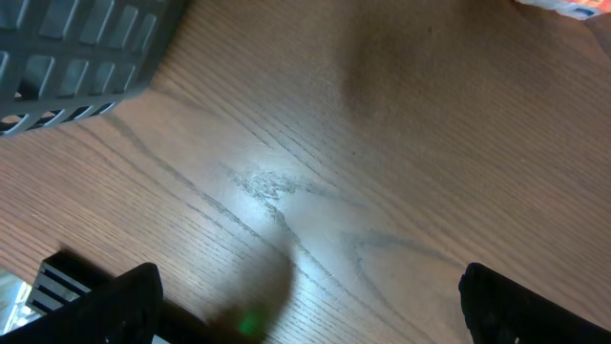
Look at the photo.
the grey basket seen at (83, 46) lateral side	left
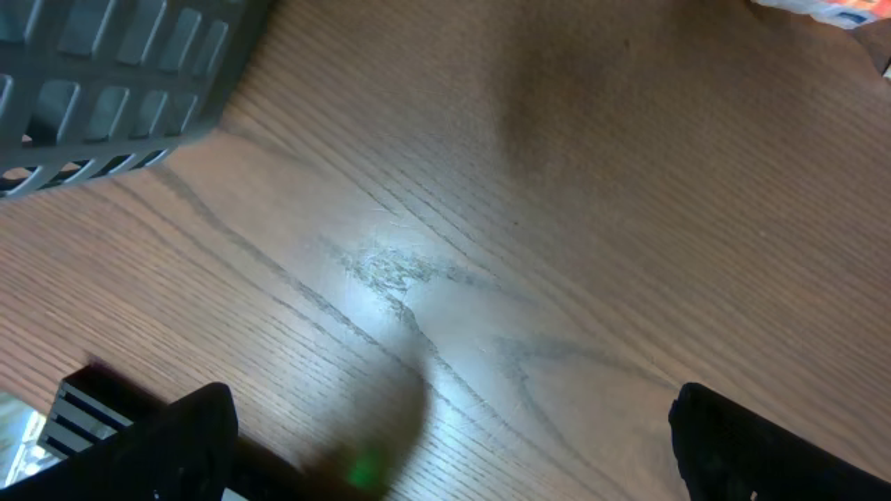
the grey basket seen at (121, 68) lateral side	left
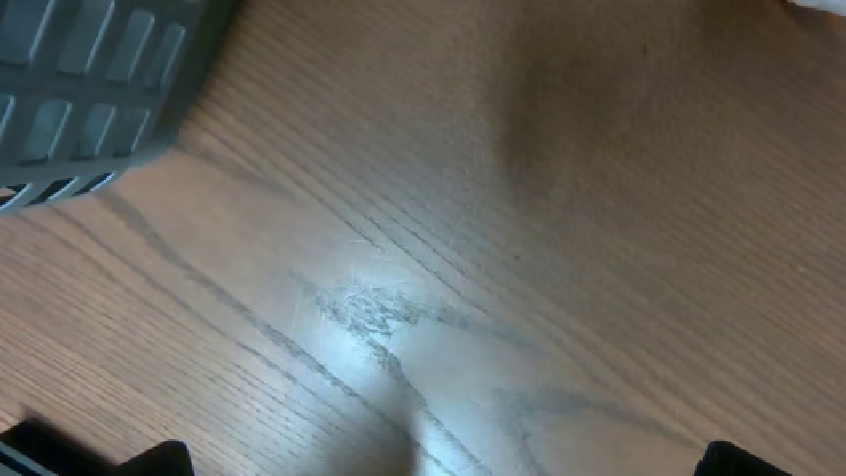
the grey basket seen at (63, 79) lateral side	left
